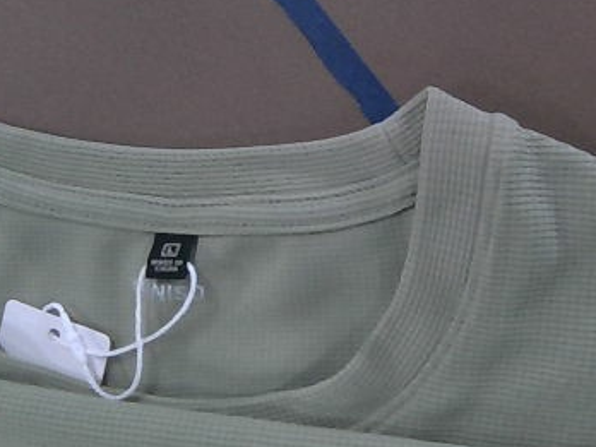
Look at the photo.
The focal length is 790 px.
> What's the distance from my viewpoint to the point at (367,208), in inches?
9 in
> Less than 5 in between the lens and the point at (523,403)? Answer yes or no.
No
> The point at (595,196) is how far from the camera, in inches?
9 in
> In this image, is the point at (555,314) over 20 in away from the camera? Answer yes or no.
No
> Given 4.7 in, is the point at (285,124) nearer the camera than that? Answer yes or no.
No
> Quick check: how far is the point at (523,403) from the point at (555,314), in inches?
1 in
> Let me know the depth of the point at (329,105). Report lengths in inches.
9 in
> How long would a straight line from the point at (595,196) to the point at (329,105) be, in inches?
3 in
